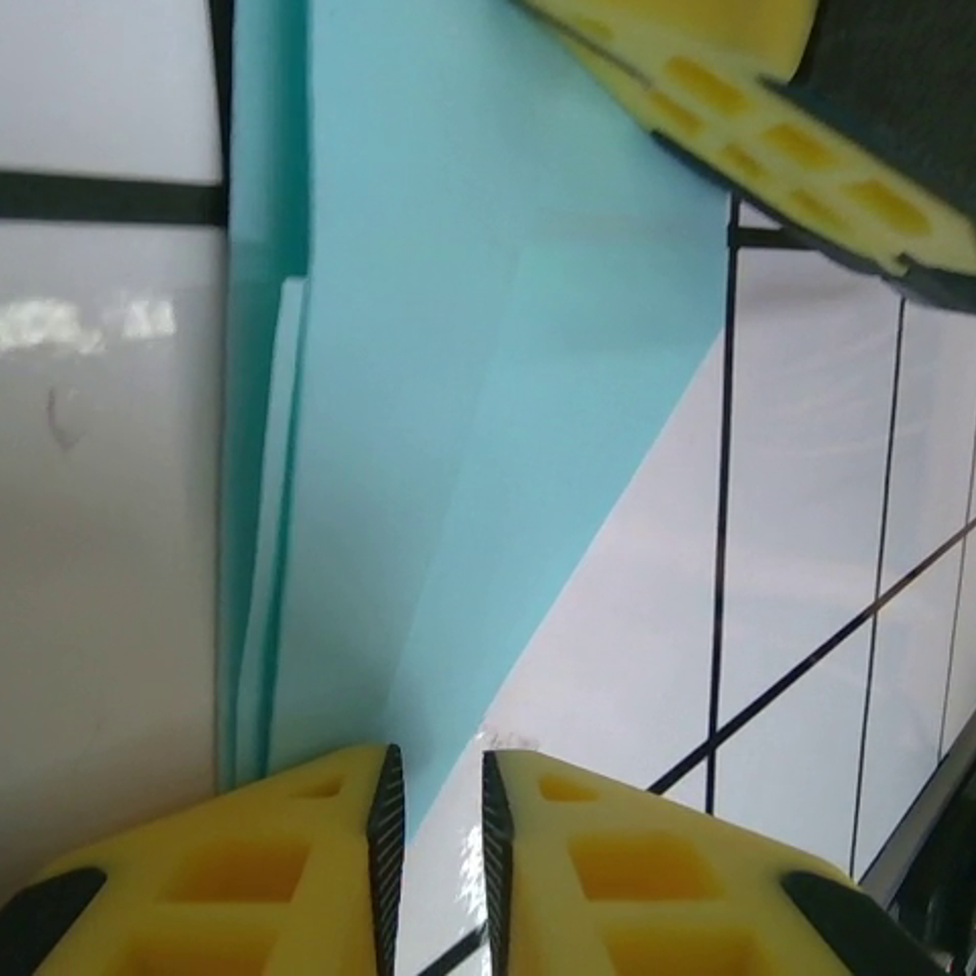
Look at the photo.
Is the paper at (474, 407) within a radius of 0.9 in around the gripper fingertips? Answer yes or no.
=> no
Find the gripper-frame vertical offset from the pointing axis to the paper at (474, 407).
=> up 1.4 in
